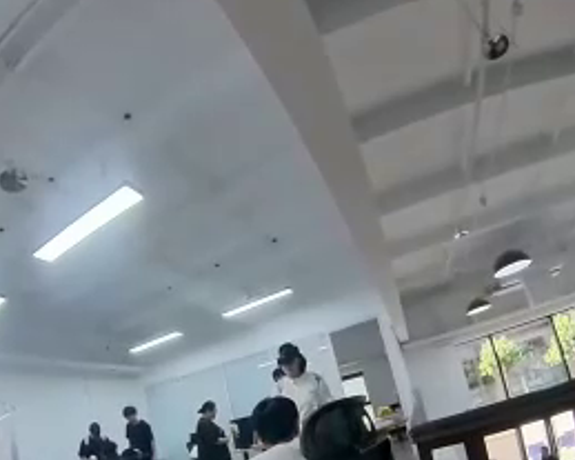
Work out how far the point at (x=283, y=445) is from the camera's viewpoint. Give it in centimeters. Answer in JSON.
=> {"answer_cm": 101.4}
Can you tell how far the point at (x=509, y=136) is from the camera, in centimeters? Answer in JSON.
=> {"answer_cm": 411.8}
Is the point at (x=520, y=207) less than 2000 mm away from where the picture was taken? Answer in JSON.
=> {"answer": false}
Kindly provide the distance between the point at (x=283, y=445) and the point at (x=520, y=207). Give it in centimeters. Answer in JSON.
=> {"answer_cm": 568.9}
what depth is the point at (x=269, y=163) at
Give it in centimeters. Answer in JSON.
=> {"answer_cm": 372.1}
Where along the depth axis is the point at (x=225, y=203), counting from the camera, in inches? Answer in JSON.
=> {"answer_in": 159.7}
